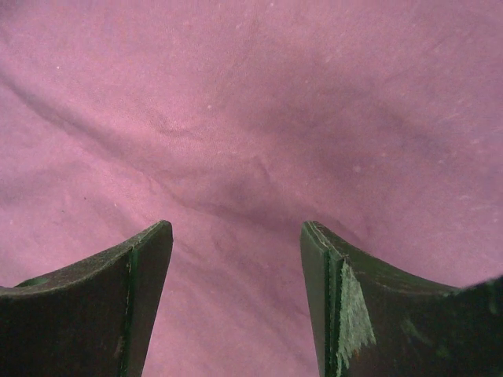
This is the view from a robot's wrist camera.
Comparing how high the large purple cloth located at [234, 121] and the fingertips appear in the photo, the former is higher.
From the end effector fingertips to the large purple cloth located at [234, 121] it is 7.3 centimeters.
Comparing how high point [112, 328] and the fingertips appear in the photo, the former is lower.
